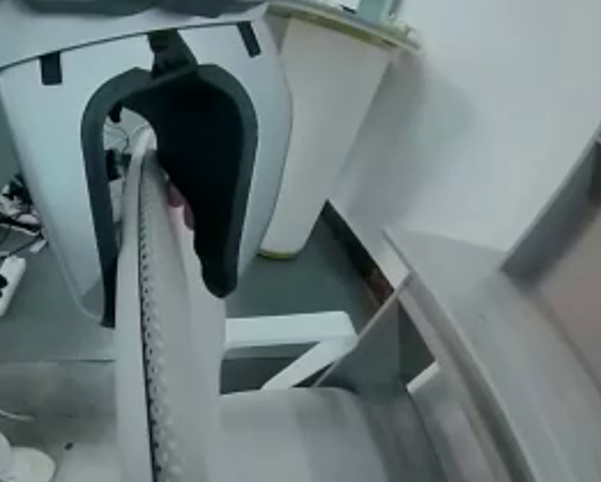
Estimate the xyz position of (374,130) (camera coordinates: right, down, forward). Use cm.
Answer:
(28.1, -41.2, 138.4)

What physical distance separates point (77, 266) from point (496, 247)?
1039mm

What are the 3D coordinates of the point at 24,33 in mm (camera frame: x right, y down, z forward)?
(-69, -64, 74)

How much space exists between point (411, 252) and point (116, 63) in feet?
2.003

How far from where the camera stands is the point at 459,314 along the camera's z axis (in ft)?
1.828

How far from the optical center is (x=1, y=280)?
656 mm

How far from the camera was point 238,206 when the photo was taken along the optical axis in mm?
136

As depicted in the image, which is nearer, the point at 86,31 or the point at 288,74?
the point at 86,31

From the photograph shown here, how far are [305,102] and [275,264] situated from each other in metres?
0.522

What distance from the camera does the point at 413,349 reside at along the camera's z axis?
0.871 meters

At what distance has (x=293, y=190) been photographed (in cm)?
113.2

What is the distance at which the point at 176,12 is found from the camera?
10.5 cm

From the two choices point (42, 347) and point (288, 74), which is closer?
point (42, 347)

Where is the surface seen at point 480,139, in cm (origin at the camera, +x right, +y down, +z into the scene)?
(50.5, -29.1, 101.6)

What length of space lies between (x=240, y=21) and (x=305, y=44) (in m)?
0.918

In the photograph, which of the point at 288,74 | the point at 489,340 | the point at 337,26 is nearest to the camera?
the point at 489,340

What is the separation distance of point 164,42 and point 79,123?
4.5cm

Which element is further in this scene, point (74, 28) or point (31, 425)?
point (31, 425)

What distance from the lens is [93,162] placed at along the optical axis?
0.311 ft

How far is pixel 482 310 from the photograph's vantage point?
60.5 cm

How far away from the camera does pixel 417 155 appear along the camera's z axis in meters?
1.204

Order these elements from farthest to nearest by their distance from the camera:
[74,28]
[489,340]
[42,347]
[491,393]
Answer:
[42,347], [489,340], [491,393], [74,28]

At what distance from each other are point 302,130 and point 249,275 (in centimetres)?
46.6
